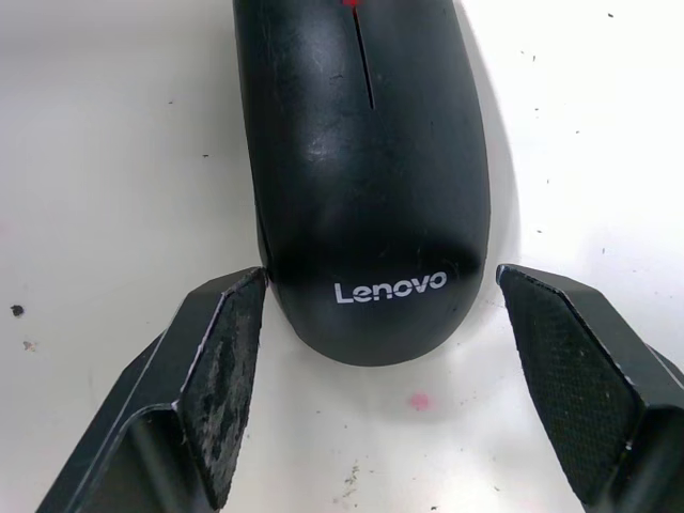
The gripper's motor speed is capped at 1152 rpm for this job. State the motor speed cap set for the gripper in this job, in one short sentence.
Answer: The gripper's motor speed is capped at 1152 rpm.
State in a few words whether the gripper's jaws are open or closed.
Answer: Open, not gripping anything
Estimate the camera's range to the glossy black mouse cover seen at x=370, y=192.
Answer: 9.5 cm
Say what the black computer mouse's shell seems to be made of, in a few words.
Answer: Smooth black plastic
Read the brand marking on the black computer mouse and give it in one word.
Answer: Lenovo
